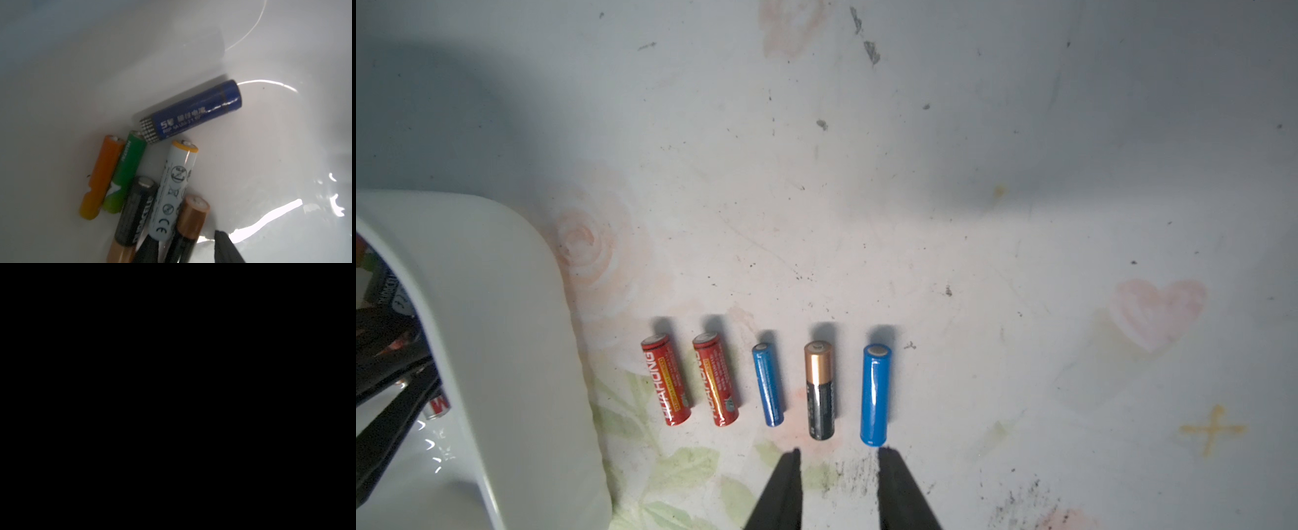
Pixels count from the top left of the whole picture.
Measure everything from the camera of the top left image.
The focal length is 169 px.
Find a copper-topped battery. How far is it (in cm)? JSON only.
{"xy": [189, 220], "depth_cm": 8.4}
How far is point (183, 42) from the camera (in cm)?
7.9
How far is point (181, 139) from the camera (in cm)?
8.8
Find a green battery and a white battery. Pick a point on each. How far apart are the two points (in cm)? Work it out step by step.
Green battery: at (128, 171), depth ≈ 8.6 cm
White battery: at (174, 187), depth ≈ 8.3 cm
Difference in the image plane ≈ 2.5 cm
Depth difference = 8.6 − 8.3 = 0.3 cm
Distance = √(difference in the image plane² + depth difference²) = √(2.5² + 0.3²) = 2.5 cm
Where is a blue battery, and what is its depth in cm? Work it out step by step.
Position in the image: (193, 110)
Opposite edges: (142, 133), (240, 91)
Apparent size = √((240 − 142)² + (133 − 91)²) = 107 px
Physical size ≈ 5.0 cm
Distance from the camera = focal length × physical size ÷ apparent size = 169 × 5.0 ÷ 107 = 7.9 cm
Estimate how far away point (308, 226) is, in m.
0.094
